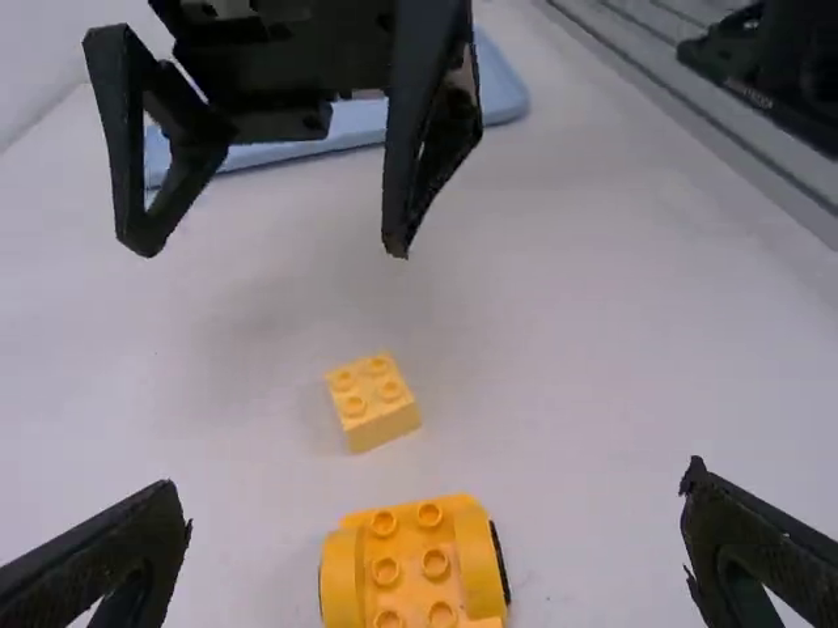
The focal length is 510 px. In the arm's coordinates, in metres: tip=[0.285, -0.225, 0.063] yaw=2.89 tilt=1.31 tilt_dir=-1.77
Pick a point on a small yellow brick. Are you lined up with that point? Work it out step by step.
Small yellow brick: at (372, 404)
Spot straight below the gripper: below the image
Error right in the image ≈ -0.040 m
Error up in the image ≈ 0.091 m
Image right, in the arm's axes = (cos(yaw), sin(yaw)) = (cos(2.89), sin(2.89)) = (-0.969, 0.249)
Image up, in the arm's axes = (-sin(yaw), cos(yaw)) = (-0.249, -0.969)
Move = error right × image right + error up × image up = -0.040 × (-0.969, 0.249) + 0.091 × (-0.249, -0.969) = (0.016, -0.098) m
New position = tip + move = (0.285, -0.225) + (0.016, -0.098) = (0.301, -0.323) m
Distance to move = √(0.016² + (-0.098)²) = 0.099 m
Lined up (within 0.02 m)? 0.099 ≥ 0.02, so no
